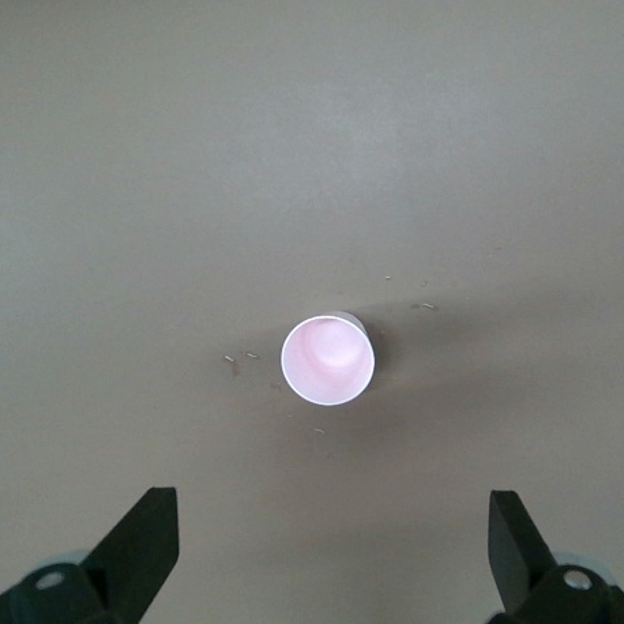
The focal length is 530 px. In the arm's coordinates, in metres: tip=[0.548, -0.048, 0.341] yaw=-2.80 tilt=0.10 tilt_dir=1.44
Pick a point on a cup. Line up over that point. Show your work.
Cup: pixel (326, 359)
Going straight down, the gripper lands at: (375, 302)
Gap right in the image ~ -0.048 m
Gap up in the image ~ -0.053 m
Image right, in the arm's axes = (cos(yaw), sin(yaw)) = (cos(-2.80), sin(-2.80)) = (-0.942, -0.335)
Image up, in the arm's axes = (-sin(yaw), cos(yaw)) = (0.335, -0.942)
Move = gap right * image right + gap up * image up = -0.048 * (-0.942, -0.335) + (-0.053) * (0.335, -0.942) = (0.027, 0.066) m
Goal = tip + move = (0.548, -0.048) + (0.027, 0.066) = (0.575, 0.018) m
Distance to move = sqrt(0.027**2 + 0.066**2) = 0.071 m
Lined up to begin with (within 0.02 m)? 0.071 >= 0.02, so no
